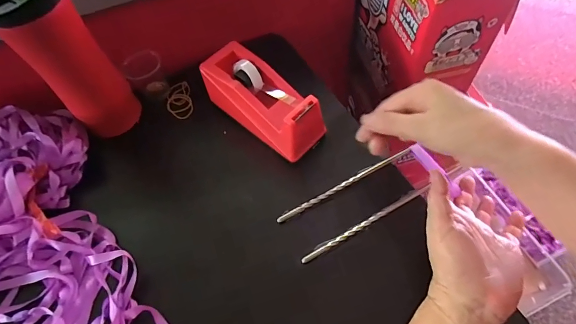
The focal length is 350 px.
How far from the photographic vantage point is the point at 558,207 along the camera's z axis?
0.876 ft

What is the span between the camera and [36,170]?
395 mm

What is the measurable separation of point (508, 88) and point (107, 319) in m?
1.650

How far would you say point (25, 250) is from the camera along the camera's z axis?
0.358m

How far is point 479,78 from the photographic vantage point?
4.990ft

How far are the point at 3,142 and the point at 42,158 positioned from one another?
0.057 metres

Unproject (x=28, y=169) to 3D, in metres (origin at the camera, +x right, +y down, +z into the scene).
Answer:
(-0.291, 0.009, 0.395)

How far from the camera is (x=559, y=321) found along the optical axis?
990 mm

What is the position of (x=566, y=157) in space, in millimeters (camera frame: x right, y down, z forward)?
(202, -3, 256)

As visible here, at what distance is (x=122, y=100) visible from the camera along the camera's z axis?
0.431 metres

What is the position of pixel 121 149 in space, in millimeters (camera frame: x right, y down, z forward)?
(-237, -18, 502)

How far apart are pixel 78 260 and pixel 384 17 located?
19.19 inches

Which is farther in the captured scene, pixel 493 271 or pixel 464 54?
pixel 464 54

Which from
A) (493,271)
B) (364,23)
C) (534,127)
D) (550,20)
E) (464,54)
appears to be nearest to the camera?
(493,271)

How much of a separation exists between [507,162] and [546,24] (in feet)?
6.207

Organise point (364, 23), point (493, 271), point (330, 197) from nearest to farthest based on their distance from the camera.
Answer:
point (493, 271) < point (330, 197) < point (364, 23)

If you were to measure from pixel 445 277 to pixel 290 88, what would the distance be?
244mm

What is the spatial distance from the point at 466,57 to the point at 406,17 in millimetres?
95

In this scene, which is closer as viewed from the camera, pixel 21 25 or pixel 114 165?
pixel 21 25

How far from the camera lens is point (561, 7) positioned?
182.5cm

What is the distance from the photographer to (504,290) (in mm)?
282

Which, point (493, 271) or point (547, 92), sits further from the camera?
point (547, 92)

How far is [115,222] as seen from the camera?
0.424 metres
